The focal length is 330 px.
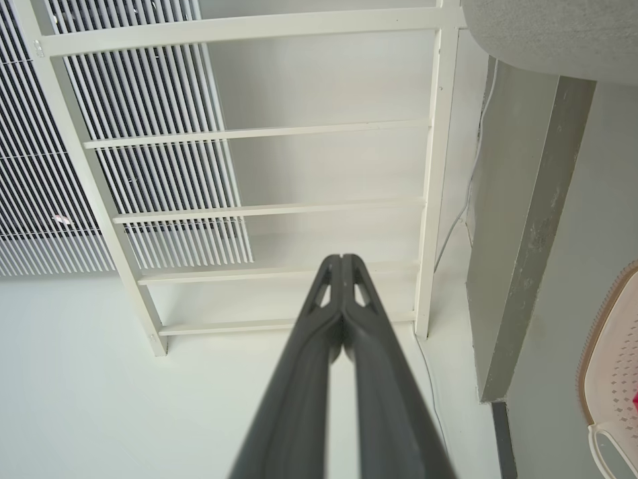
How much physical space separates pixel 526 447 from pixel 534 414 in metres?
0.128

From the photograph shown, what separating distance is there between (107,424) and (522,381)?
1.232m

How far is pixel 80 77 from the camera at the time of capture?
0.745m

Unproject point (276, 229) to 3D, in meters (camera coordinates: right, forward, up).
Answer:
(-0.142, 1.140, 0.035)

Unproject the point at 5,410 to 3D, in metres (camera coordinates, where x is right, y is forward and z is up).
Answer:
(-1.003, 1.044, -0.549)

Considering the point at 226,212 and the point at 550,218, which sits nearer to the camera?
the point at 550,218

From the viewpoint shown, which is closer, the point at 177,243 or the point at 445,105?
the point at 445,105

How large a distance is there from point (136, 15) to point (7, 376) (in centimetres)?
118.4

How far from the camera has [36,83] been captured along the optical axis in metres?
0.834

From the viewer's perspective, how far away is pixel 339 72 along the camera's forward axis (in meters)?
0.911

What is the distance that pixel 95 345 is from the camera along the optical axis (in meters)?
1.089

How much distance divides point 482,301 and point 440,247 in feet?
0.737

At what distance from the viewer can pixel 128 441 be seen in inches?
39.34

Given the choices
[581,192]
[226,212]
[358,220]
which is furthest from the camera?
[358,220]

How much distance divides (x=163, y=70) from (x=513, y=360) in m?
1.162

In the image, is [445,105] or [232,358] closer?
[445,105]

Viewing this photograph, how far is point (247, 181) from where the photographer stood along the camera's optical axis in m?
1.062

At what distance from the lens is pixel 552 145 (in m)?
0.612

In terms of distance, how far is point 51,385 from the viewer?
1059mm

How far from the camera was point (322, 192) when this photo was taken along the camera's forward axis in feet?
3.527

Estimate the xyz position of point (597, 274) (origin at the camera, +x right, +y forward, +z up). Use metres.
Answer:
(0.524, 0.585, -0.067)

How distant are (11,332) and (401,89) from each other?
149.4 centimetres

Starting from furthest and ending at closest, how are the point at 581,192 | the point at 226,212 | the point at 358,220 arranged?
the point at 358,220 → the point at 226,212 → the point at 581,192
